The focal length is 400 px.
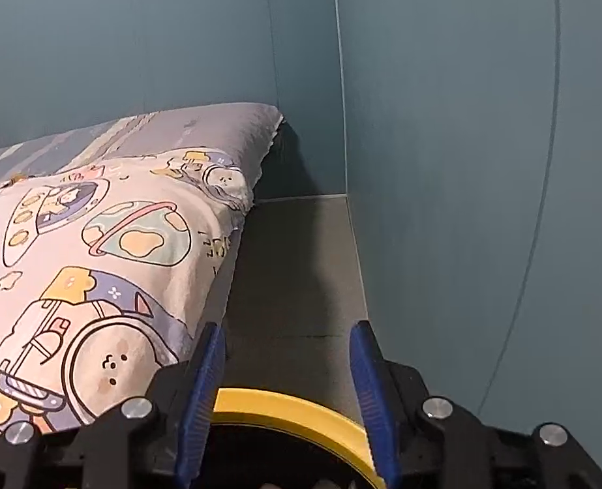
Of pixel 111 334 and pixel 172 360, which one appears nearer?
pixel 111 334

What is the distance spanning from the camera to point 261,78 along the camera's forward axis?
5.090 ft

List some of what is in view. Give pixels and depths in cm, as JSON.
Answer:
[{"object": "bed", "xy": [106, 262], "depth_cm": 48.7}]

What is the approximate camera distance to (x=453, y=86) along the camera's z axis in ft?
1.042

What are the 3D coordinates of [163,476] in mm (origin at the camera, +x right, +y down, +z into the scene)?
(-27, 46, 66)

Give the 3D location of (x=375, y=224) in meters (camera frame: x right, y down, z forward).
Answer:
(0.178, -0.047, 0.951)

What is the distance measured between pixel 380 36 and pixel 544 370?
63.1 cm

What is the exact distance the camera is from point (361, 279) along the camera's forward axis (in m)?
1.275

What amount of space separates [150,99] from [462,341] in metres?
1.658

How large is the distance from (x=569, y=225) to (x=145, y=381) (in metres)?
0.402

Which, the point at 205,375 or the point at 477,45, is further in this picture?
the point at 477,45

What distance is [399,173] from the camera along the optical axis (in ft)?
2.042

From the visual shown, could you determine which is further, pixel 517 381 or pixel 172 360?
pixel 172 360

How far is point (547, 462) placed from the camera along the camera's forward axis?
0.197 feet

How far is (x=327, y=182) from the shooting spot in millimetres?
1779

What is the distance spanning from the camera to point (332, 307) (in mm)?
1175

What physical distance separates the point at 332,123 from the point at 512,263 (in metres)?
1.502

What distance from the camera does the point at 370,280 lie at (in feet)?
3.570
